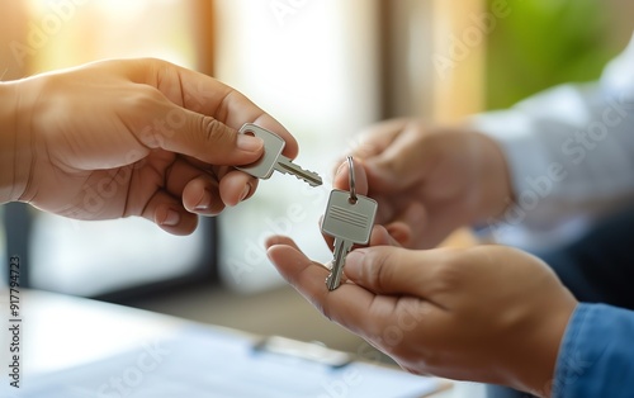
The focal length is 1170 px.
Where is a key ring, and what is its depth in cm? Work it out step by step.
Location: (351, 180)
Edge pixels: (350, 156), (353, 203)
Span in pixels = √((353 - 350)² + (203 - 156)²) = 47 px
Real span ≈ 2.4 cm
Depth = focal length × real span / span in pixels = 1170 × 2.4 / 47 = 59.7 cm
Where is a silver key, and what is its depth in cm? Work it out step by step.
Location: (346, 226)
Edge pixels: (334, 289), (350, 157)
Span in pixels = √((350 - 334)² + (289 - 157)²) = 133 px
Real span ≈ 6.8 cm
Depth = focal length × real span / span in pixels = 1170 × 6.8 / 133 = 59.8 cm
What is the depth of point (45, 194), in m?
0.597
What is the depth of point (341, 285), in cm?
59.2
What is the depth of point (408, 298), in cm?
58.3
